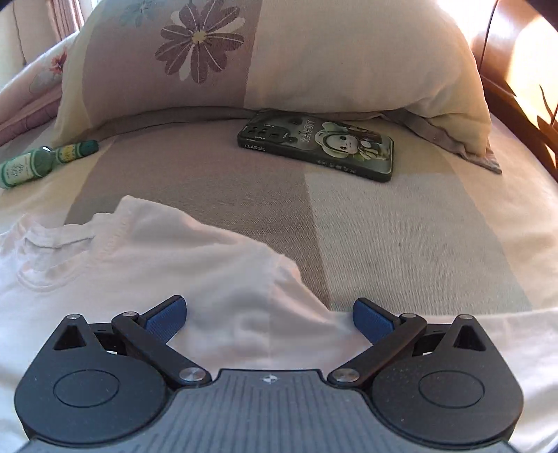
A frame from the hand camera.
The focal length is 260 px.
Looking through the camera, the collar at (66, 240) is about 19cm away.
distance from the flowered pillow at (279, 56) to the point at (355, 68) is roughly 8cm
The depth of the point at (471, 189) is 21cm.
The point at (73, 106) has a depth from the camera of 26cm.
In this image, the depth of the green case at (317, 150) is roughly 24cm.
By my estimate, the flowered pillow at (279, 56) is 23cm from the camera.
Between the point at (427, 82) and the point at (317, 344), the more distant from the lens is the point at (427, 82).
